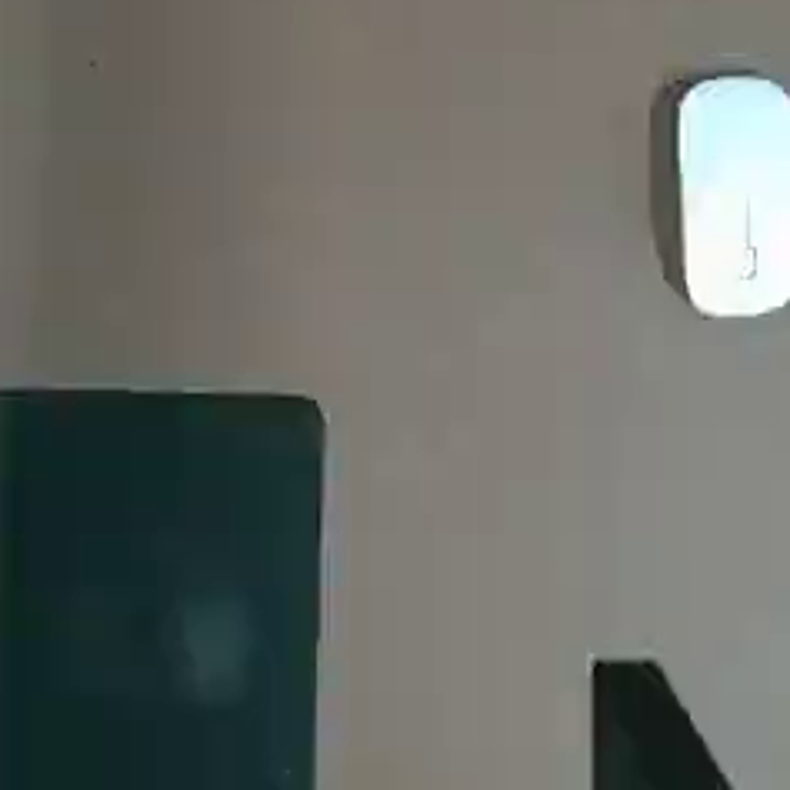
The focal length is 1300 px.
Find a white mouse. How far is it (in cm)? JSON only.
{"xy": [738, 121], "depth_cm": 60.6}
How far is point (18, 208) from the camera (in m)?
0.613
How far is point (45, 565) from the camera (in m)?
0.620
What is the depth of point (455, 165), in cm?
61.5
